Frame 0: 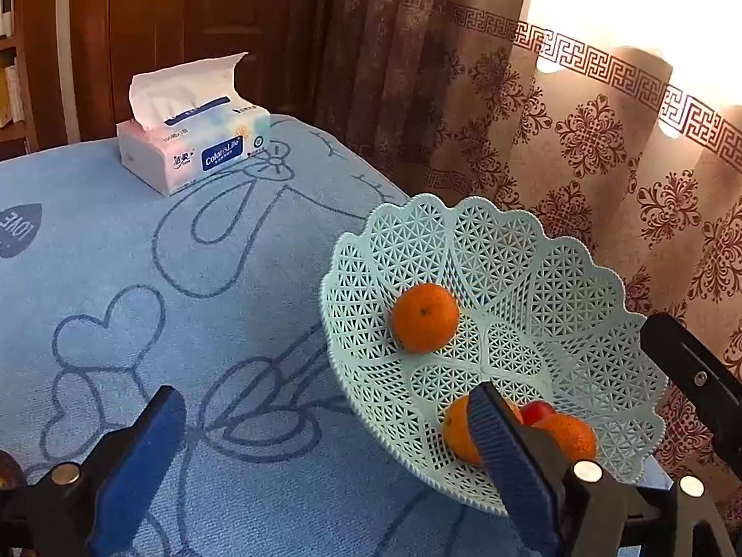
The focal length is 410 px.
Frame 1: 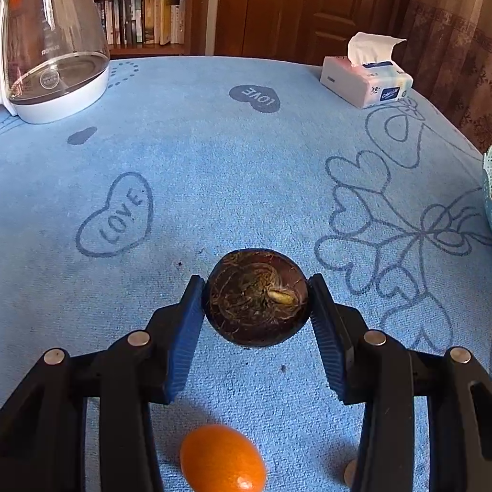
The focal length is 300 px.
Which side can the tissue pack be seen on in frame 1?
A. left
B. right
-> B. right
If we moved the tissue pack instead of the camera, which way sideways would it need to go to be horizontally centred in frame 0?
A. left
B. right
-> B. right
